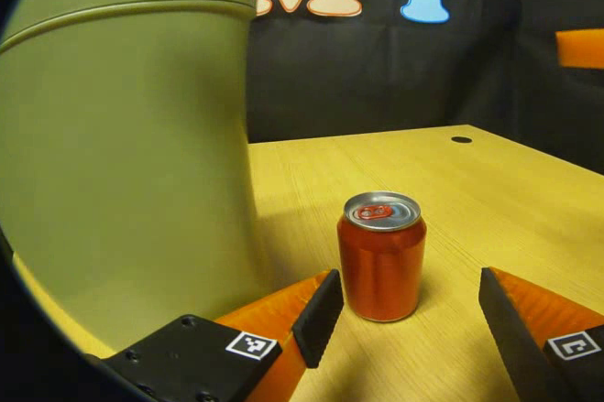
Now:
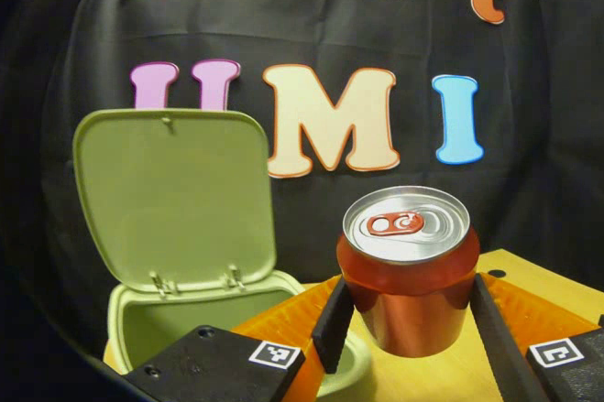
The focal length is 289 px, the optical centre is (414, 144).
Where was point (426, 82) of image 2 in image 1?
out of view
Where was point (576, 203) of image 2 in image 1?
[544, 88]
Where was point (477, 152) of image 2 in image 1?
[443, 15]
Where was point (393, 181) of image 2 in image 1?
[355, 32]
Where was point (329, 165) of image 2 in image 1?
[289, 7]
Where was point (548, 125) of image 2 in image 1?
[517, 13]
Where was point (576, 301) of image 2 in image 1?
[549, 169]
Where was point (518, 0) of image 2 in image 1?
out of view
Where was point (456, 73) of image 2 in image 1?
out of view
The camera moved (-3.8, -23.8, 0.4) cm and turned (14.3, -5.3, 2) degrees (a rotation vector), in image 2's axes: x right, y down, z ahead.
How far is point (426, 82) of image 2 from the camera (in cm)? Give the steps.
Same point in image 1: out of view, so can't triangulate
Depth ≈ 77.3 cm
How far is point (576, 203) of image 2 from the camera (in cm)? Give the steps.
Same point in image 1: (544, 88)
Lens distortion: too large to triangulate
Depth ≈ 85.0 cm
